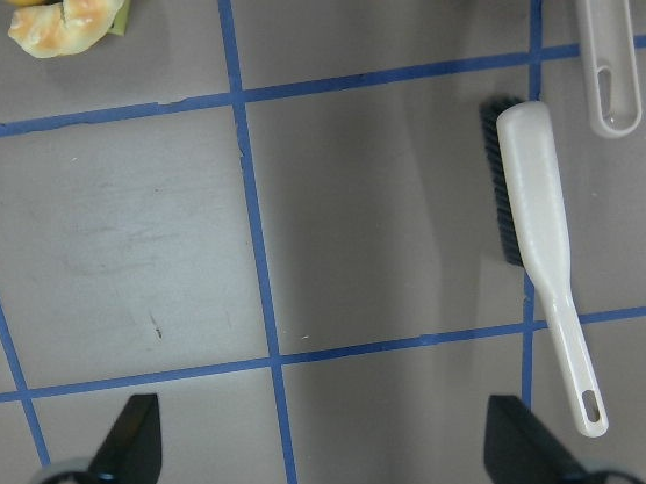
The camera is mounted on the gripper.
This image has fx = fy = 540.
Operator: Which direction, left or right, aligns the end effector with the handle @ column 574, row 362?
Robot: Right.
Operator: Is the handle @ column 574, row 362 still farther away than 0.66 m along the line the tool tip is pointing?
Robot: Nope.
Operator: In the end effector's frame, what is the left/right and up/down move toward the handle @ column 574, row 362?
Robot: 0.217 m right / 0.087 m down.
